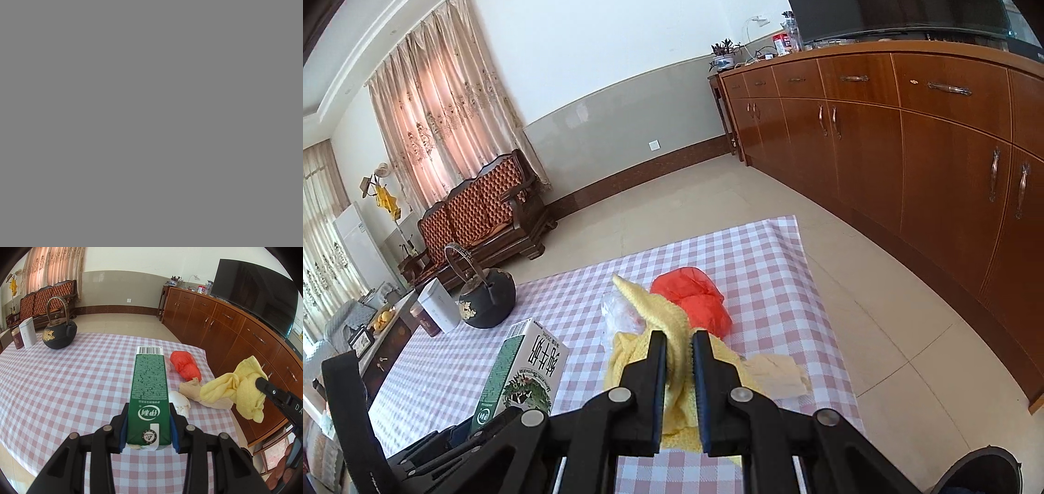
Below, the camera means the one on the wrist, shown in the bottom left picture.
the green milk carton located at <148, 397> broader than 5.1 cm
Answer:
no
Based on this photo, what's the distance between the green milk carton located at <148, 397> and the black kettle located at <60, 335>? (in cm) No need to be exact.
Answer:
Estimated: 37 cm.
